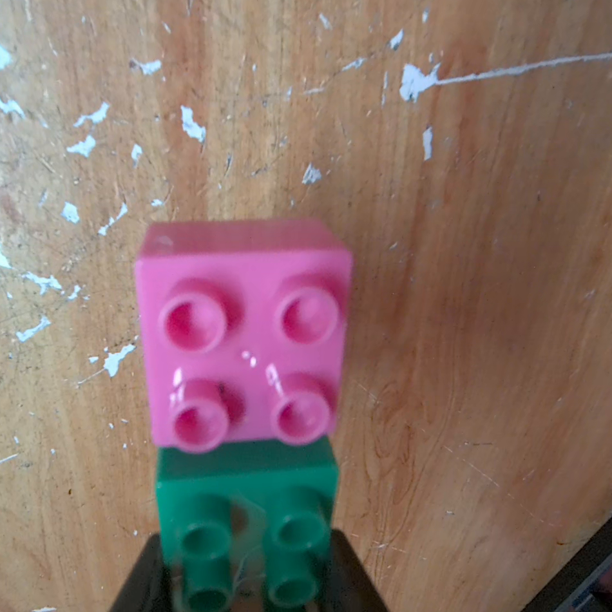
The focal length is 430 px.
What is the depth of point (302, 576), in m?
0.076
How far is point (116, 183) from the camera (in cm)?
14.7
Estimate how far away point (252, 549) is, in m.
0.076
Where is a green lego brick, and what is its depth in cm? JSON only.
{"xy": [244, 499], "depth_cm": 7.2}
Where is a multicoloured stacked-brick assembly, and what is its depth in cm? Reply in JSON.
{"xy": [240, 287], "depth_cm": 6.5}
